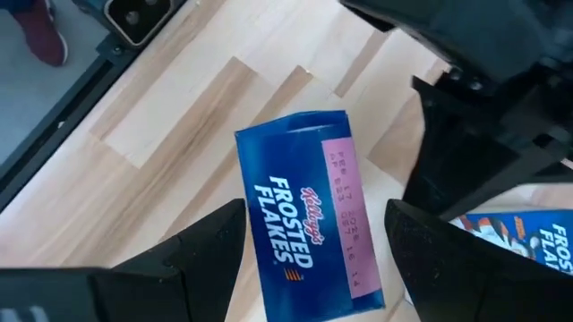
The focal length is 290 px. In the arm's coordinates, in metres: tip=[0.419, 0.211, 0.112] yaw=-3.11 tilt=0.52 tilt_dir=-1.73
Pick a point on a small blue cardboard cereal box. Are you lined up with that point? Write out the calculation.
Small blue cardboard cereal box: pixel (320, 286)
Where the gripper would land: (316, 211)
Offset right in the image ≈ -0.003 m
Offset up in the image ≈ -0.023 m
Image right, in the arm's axes = (cos(yaw), sin(yaw)) = (cos(-3.11), sin(-3.11)) = (-1.000, -0.032)
Image up, in the arm's axes = (-sin(yaw), cos(yaw)) = (0.032, -1.000)
Move = offset right × image right + offset up × image up = -0.003 × (-1.000, -0.032) + (-0.023) × (0.032, -1.000) = (0.002, 0.023) m
Goal = tip + move = (0.419, 0.211) + (0.002, 0.023) = (0.421, 0.234) m
Distance to move = √(0.002² + 0.023²) = 0.023 m
Lined up (within 0.02 m)? 0.023 ≥ 0.02, so no
